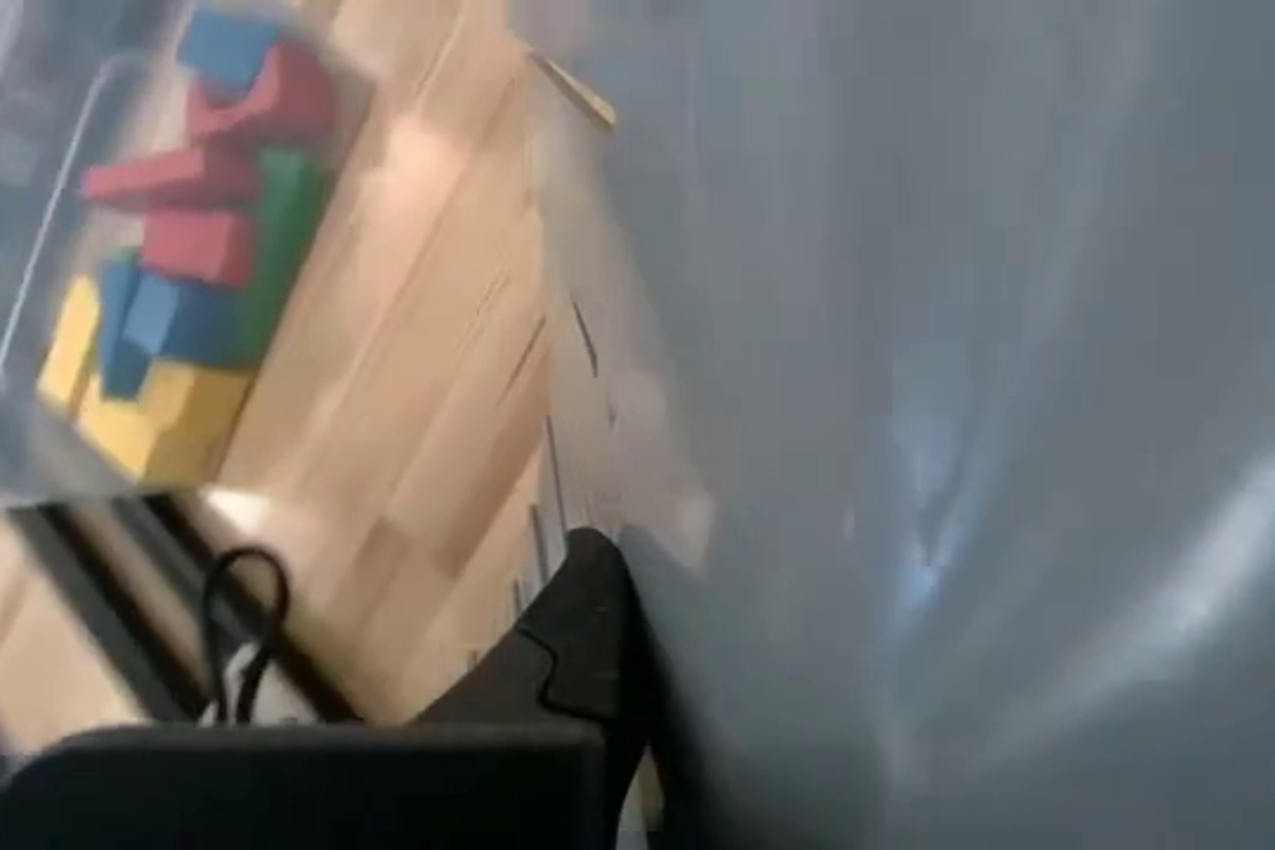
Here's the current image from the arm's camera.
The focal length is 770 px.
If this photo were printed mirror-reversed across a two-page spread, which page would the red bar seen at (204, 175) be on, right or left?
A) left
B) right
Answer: B
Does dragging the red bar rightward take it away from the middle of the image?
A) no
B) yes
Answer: A
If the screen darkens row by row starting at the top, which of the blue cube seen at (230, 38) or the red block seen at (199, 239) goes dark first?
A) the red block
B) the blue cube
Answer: B
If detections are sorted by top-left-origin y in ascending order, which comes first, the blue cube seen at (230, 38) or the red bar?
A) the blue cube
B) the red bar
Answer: A
